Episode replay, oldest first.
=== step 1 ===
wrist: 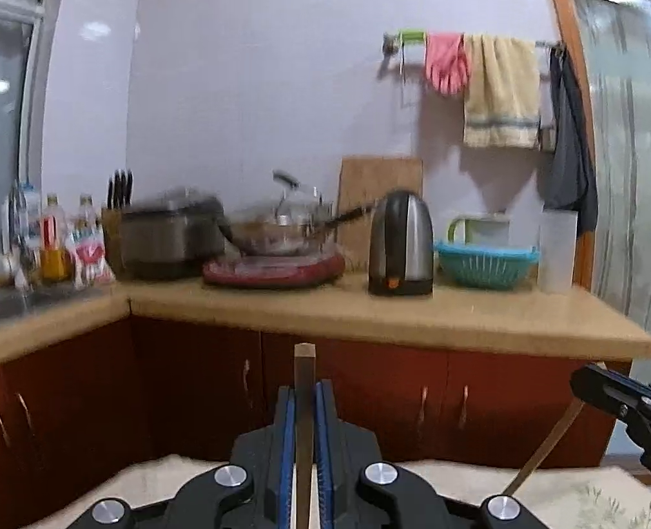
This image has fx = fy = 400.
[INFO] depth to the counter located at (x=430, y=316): 27.7 inches
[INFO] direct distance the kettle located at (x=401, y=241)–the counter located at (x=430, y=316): 7.2 inches
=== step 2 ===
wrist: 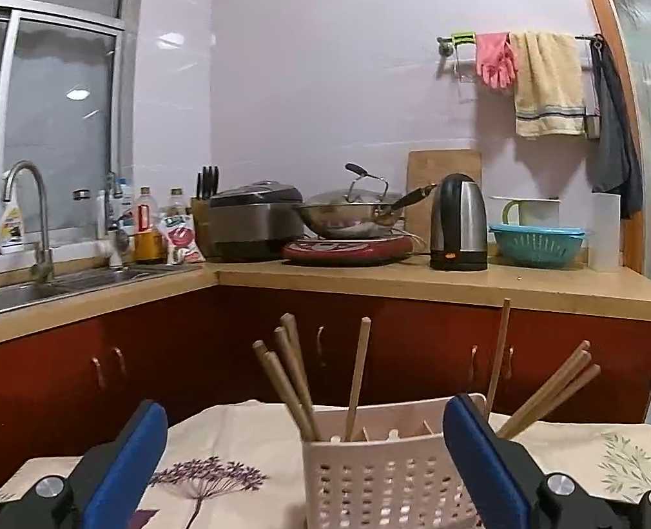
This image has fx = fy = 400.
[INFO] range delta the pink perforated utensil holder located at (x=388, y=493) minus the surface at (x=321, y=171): -47.7 inches
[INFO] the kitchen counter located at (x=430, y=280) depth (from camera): 31.5 inches
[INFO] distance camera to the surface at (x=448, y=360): 30.5 inches
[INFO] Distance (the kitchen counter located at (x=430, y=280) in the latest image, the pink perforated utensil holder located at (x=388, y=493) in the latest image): 21.4 inches
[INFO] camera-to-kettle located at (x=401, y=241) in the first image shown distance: 32.0 inches
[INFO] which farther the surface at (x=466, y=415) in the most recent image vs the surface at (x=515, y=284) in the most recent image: The surface at (x=515, y=284) in the most recent image
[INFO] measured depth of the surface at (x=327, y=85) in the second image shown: 57.6 inches
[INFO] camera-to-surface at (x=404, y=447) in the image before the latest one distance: 27.6 inches
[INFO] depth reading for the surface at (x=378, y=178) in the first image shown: 47.2 inches
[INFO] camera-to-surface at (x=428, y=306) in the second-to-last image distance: 30.4 inches
